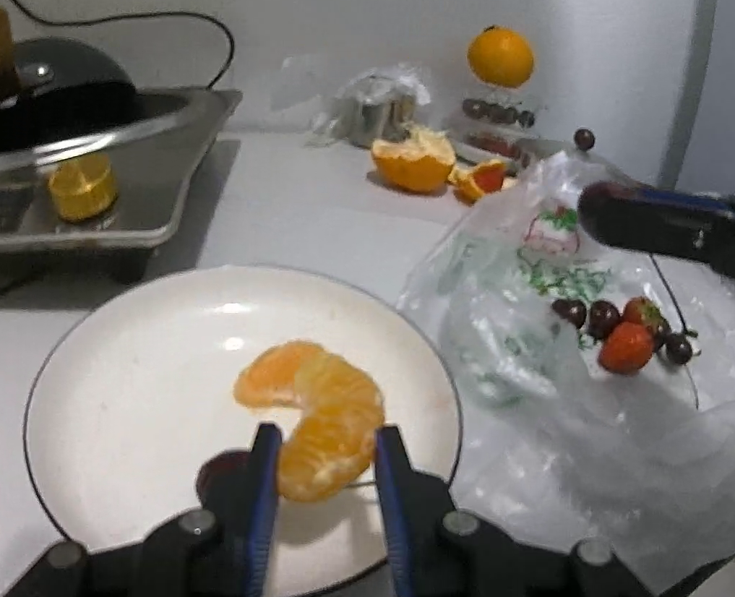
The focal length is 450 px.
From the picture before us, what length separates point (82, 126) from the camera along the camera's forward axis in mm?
285

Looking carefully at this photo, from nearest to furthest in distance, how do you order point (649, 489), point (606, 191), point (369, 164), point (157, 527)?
point (157, 527) → point (606, 191) → point (649, 489) → point (369, 164)

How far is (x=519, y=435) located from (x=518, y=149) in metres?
0.42

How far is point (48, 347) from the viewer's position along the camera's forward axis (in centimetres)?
21.1

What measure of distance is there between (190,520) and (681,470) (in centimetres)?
26.1

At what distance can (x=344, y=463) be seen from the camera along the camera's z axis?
106 mm

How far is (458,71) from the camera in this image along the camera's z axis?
66.5 centimetres

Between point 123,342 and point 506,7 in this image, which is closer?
point 123,342

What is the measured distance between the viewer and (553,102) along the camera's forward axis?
2.402 feet

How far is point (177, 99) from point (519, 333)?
1.297 ft

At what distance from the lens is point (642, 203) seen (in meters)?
0.13

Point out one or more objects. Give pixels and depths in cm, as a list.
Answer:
- orange segment [329, 441]: 10.9 cm
- white plate [126, 383]: 18.9 cm

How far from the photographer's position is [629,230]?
0.441 ft

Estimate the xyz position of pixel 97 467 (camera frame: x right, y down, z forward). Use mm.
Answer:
(-110, 68, 147)

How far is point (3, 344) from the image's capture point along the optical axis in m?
0.20

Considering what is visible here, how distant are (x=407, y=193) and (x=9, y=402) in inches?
16.43

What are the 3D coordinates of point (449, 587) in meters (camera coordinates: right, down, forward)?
(0.015, 0.049, 0.064)

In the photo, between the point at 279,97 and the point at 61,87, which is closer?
the point at 61,87
